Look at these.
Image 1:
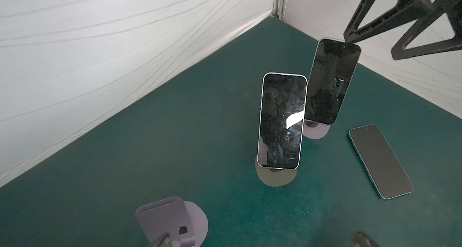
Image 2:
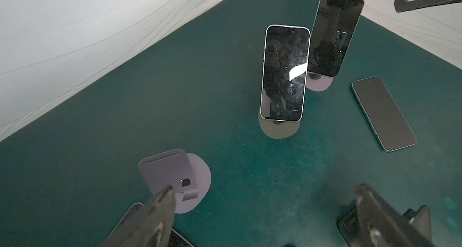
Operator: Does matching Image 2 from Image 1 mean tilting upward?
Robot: no
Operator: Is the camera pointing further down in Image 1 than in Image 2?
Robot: no
